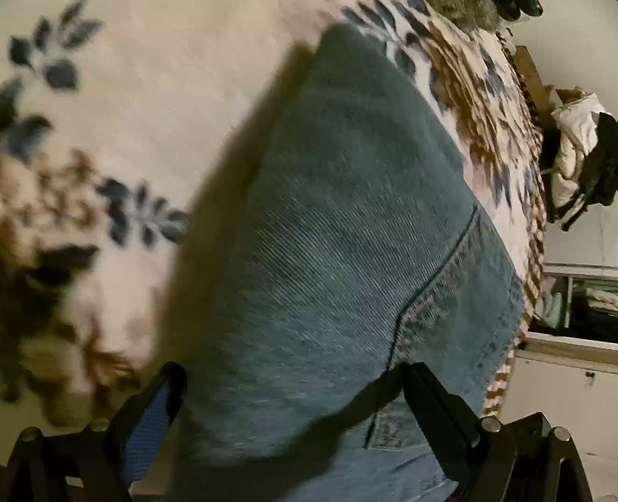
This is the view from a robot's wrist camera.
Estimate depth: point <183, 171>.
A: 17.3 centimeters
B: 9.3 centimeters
B

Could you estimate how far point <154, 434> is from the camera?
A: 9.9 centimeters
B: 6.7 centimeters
B

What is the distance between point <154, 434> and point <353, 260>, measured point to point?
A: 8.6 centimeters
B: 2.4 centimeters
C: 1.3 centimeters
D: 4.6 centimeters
A

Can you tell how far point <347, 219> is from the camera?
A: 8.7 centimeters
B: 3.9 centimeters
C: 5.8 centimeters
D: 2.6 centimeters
A

